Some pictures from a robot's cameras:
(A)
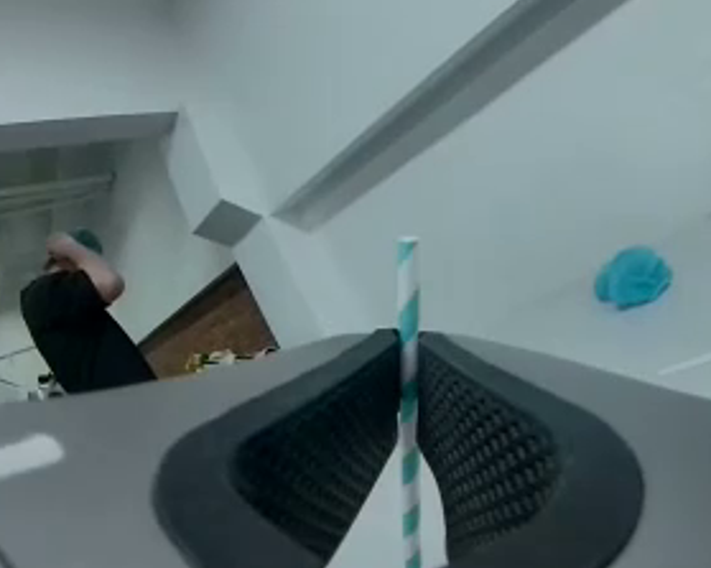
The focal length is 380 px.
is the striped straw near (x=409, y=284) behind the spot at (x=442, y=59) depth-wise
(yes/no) No.
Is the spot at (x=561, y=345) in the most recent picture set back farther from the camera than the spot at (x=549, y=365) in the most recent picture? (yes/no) Yes.
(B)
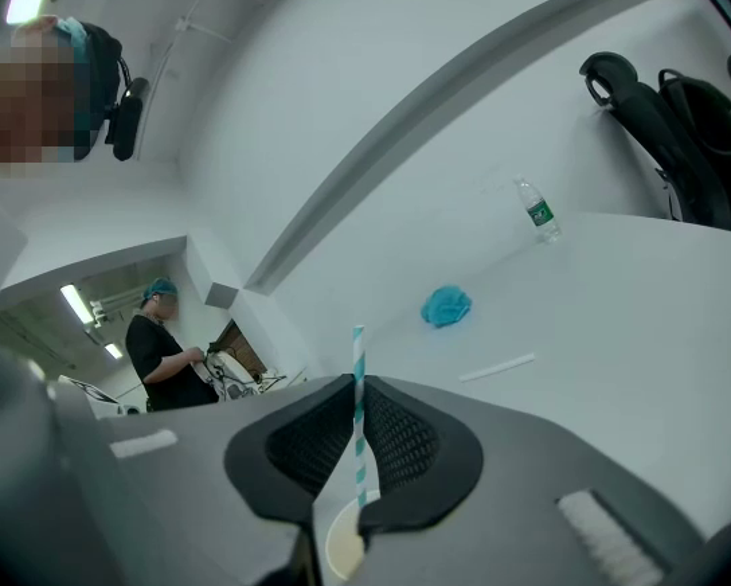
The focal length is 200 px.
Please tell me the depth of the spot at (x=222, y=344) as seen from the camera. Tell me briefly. 237.0 centimetres from the camera.
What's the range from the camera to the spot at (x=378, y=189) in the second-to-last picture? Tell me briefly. About 149.0 centimetres.
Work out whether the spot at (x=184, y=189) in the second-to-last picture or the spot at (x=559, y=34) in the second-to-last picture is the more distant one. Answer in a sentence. I think the spot at (x=184, y=189) in the second-to-last picture.
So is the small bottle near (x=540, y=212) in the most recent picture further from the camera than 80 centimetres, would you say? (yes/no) No.
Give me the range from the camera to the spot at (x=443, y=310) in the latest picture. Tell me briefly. Approximately 55.5 centimetres.
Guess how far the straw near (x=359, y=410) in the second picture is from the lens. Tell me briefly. About 10.6 centimetres.
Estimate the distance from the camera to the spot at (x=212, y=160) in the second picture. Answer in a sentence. I'd estimate 117.1 centimetres.
